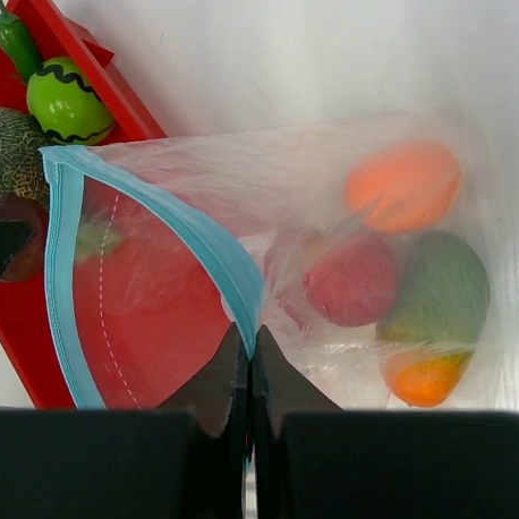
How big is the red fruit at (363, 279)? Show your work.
Physical size ≈ 6.7 cm
Endpoints: (315, 309), (394, 261)
Size in pixels = √((394 − 315)² + (309 − 261)²) = 92 px
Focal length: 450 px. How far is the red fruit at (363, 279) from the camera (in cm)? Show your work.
Distance from the camera = focal length × physical size ÷ size in pixels = 450 × 6.7 ÷ 92 = 32.8 cm
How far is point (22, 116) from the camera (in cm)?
42.4
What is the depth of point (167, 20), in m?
0.43
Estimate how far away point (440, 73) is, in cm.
32.0
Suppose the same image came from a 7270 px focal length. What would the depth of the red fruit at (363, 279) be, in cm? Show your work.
Distance from the camera = focal length × physical size ÷ size in pixels = 7270 × 6.7 ÷ 92 = 529.4 cm
